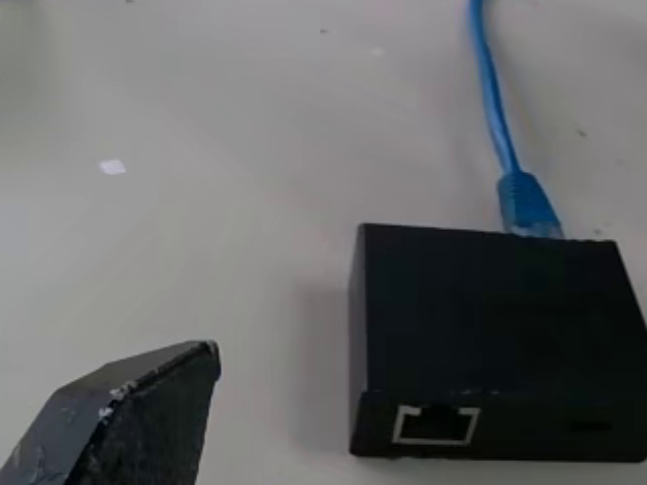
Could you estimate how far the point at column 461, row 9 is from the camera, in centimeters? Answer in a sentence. From the viewpoint of this photo, the point at column 461, row 9 is 26.0 centimeters away.
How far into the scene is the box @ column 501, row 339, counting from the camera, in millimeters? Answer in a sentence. Relative to the camera, the box @ column 501, row 339 sits at a depth of 140 millimeters.
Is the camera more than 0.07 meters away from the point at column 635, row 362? Yes
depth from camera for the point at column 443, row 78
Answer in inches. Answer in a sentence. The range from the camera to the point at column 443, row 78 is 9.0 inches.
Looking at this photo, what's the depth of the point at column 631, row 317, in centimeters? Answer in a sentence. The point at column 631, row 317 is at a depth of 14.6 centimeters.
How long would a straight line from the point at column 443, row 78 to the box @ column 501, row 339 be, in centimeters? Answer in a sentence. The vector from the point at column 443, row 78 to the box @ column 501, row 339 has a length of 11.0 centimeters.
